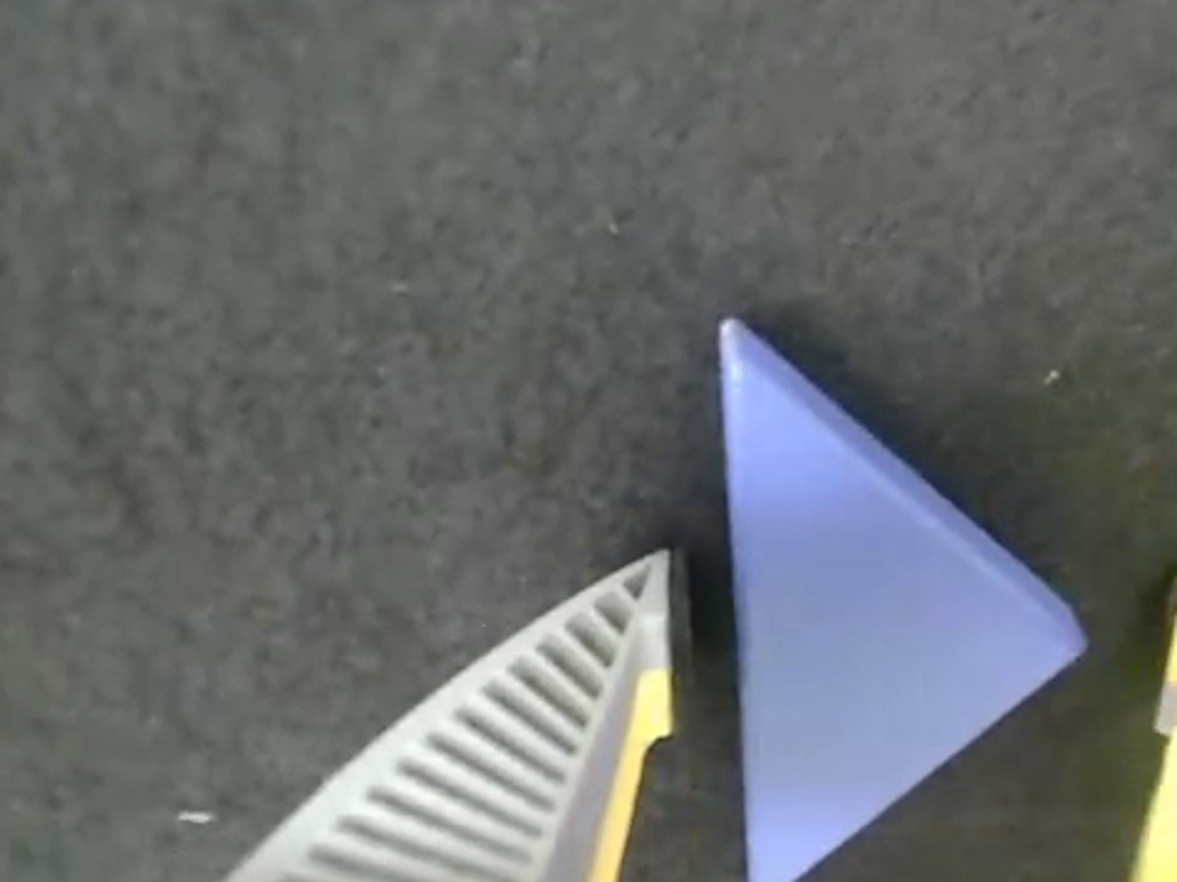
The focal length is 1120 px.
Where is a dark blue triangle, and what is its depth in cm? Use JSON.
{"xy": [848, 615], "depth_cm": 11.1}
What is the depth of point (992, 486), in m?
0.110
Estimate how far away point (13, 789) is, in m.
0.126
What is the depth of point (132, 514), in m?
0.110
